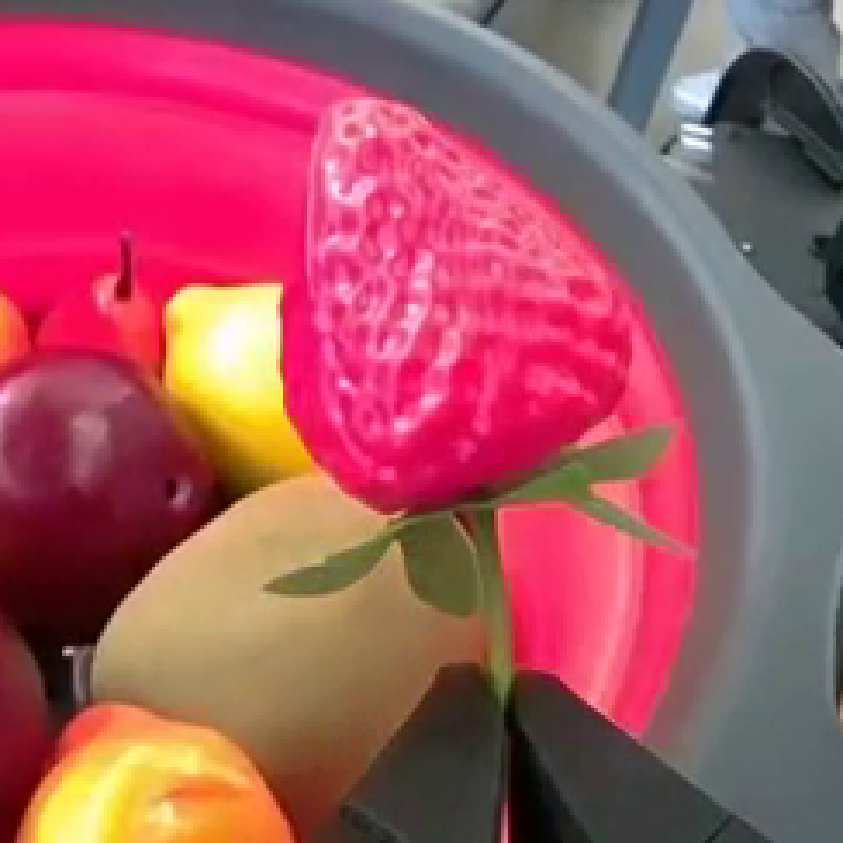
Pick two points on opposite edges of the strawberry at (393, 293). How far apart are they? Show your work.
Physical size ≈ 3.2 cm
Opposite edges: (304, 204), (556, 455)
Size in the image = √((556 − 304)² + (455 − 204)²) = 356 px
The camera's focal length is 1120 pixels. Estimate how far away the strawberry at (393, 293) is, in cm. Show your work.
Depth = focal length × physical size / size in the image = 1120 × 3.2 / 356 = 10.1 cm
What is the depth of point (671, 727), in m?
0.120
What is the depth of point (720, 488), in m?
0.146
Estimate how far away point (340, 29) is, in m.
0.193
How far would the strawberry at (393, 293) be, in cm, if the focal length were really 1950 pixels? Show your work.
Depth = focal length × physical size / size in the image = 1950 × 3.2 / 356 = 17.5 cm
